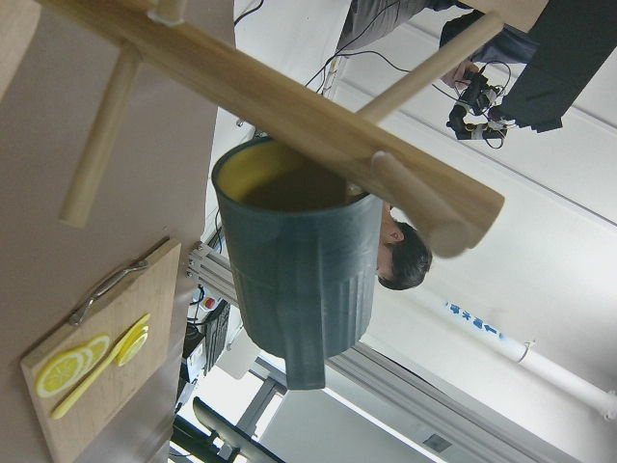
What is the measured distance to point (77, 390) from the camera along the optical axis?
565 millimetres

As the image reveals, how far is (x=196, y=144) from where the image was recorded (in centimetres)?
55.5

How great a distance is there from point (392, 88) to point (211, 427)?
1341 millimetres

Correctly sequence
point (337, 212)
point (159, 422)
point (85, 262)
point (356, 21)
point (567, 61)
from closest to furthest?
point (337, 212)
point (85, 262)
point (567, 61)
point (159, 422)
point (356, 21)

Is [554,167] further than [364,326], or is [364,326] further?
[554,167]

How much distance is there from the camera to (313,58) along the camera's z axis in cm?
107.0

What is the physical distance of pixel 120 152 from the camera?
0.430m

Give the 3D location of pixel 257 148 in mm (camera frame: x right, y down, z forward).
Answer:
(-23, -39, 202)

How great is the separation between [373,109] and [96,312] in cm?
45.6

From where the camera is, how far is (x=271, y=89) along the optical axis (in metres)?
0.178

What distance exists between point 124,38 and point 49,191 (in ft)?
0.764

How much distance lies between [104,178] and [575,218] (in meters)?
2.585

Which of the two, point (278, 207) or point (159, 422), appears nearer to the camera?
point (278, 207)

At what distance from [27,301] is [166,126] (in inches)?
8.55

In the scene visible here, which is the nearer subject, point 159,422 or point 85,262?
point 85,262

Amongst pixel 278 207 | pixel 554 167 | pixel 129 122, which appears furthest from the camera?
pixel 554 167

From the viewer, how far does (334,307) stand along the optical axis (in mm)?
191

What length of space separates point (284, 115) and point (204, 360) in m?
1.330

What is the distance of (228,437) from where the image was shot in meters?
1.280

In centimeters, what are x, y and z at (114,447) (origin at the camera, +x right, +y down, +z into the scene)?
(-39.1, 42.7, 89.7)

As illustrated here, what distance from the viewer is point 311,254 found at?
17.2 cm

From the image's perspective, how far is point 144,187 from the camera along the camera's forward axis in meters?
0.499

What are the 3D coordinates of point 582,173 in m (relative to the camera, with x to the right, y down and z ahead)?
(1.412, -0.315, 2.307)
